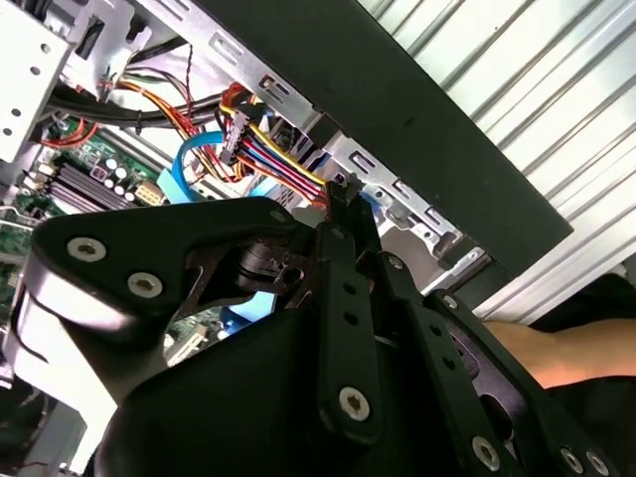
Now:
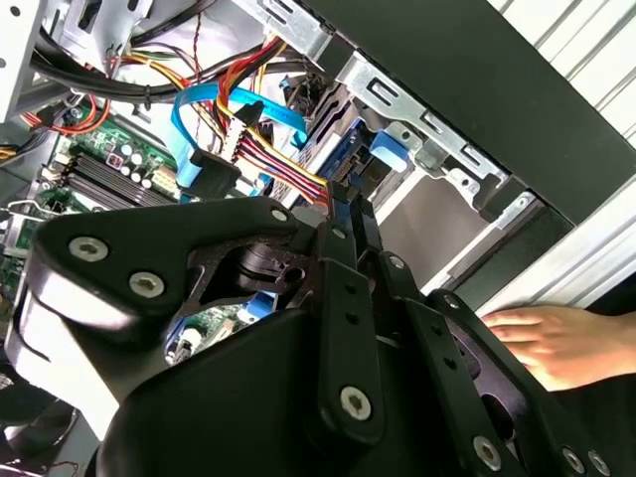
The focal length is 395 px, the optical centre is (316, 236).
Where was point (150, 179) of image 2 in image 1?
[133, 192]
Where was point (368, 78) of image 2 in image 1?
[350, 150]
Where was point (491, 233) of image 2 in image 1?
[446, 278]
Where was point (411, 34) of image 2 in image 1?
[389, 121]
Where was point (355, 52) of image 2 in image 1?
[340, 130]
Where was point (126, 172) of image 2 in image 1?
[110, 184]
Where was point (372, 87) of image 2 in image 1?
[353, 158]
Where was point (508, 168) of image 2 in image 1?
[462, 230]
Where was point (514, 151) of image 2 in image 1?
[468, 217]
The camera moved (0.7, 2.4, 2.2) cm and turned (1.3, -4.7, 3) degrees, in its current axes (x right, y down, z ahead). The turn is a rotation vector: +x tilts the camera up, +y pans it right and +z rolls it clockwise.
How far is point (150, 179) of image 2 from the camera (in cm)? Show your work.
In image 1: (133, 192)
Lens distortion: small
With the camera's turn undone = (133, 192) rotated by (-1.3, 4.7, -3) degrees = (170, 211)
Disparity in y = 211 - 179 = 32 px
Pixels from centre = 211 - 236 = -25 px
Depth = (focal length * move down - pixels from centre * move ahead) / disparity = (395 * 2.4 - (-25) * 2.2) / 32 = (948 - (-55)) / 32 = 1003 / 32 = 31.3 cm
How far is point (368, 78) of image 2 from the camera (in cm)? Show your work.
In image 1: (350, 150)
Lens distortion: small
With the camera's turn undone = (350, 150) rotated by (-1.3, 4.7, -3) degrees = (378, 156)
Disparity in y = 156 - 78 = 78 px
Pixels from centre = 156 - 236 = -80 px
Depth = (focal length * move down - pixels from centre * move ahead) / disparity = (395 * 2.4 - (-80) * 2.2) / 78 = (948 - (-176)) / 78 = 1124 / 78 = 14.4 cm
